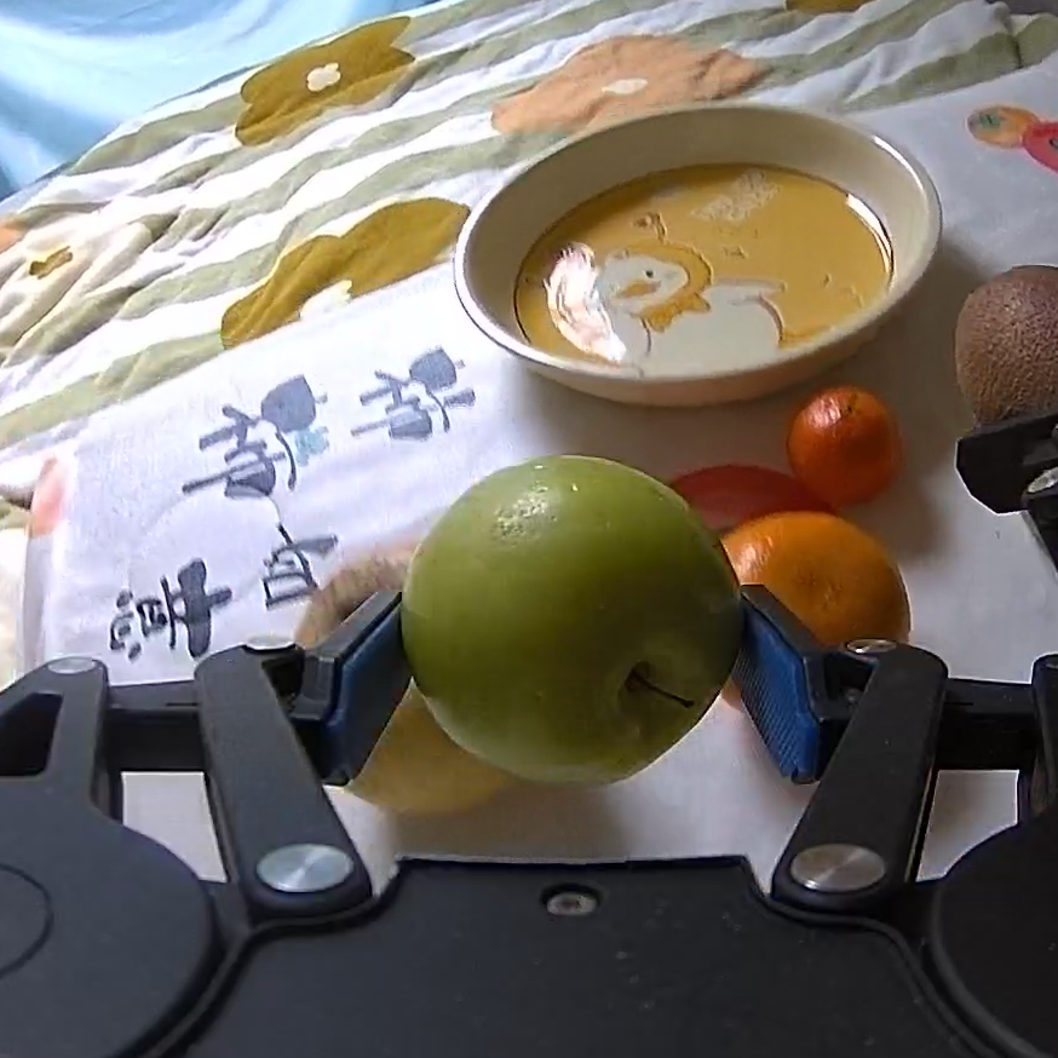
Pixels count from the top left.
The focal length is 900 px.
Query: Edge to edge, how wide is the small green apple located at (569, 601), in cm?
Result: 4.9 centimetres
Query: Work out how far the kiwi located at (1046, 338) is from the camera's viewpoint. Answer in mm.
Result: 164 millimetres
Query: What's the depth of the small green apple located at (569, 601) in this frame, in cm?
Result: 12.0 centimetres
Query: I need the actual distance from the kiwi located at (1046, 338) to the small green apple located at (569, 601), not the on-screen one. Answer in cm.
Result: 11.2 centimetres
